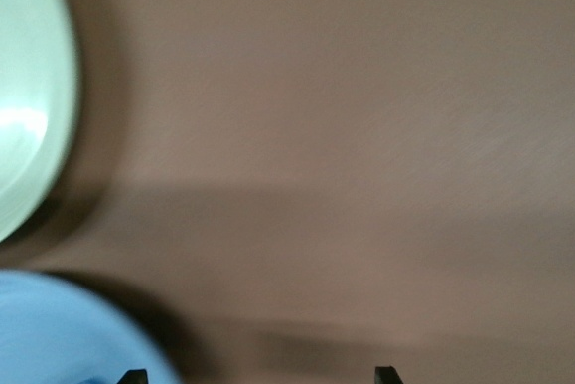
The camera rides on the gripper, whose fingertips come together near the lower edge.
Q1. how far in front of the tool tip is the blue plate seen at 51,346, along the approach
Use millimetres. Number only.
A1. 58

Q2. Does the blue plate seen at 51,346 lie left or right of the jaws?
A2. left

